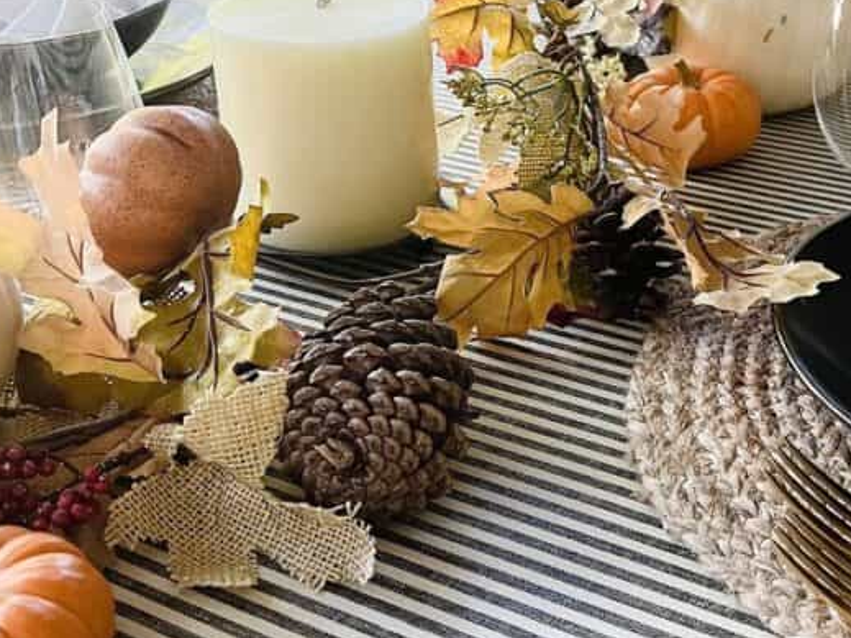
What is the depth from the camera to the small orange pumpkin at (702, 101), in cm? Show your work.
Opposite edges: (660, 63), (736, 160)
Real span across the view ≈ 7.0 cm
Span in pixels = √((736 − 660)² + (160 − 63)²) = 123 px
Focal length ≈ 1220 px
Distance from the camera = focal length × real span ÷ span in pixels = 1220 × 7.0 ÷ 123 = 69.4 cm
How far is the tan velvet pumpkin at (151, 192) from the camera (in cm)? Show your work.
Opposite edges: (160, 105), (160, 274)
Real span across the view ≈ 6.4 cm
Span in pixels = 274 − 105 = 169 px
Distance from the camera = focal length × real span ÷ span in pixels = 1220 × 6.4 ÷ 169 = 46.2 cm
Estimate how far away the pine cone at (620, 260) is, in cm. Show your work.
Opposite edges: (619, 184), (619, 319)
Real span across the view ≈ 5.8 cm
Span in pixels = 319 − 184 = 135 px
Distance from the camera = focal length × real span ÷ span in pixels = 1220 × 5.8 ÷ 135 = 52.4 cm
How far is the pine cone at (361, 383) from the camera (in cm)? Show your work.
Opposite edges: (377, 281), (375, 526)
Real span across the view ≈ 8.1 cm
Span in pixels = √((377 − 375)² + (526 − 281)²) = 245 px
Distance from the camera = focal length × real span ÷ span in pixels = 1220 × 8.1 ÷ 245 = 40.3 cm
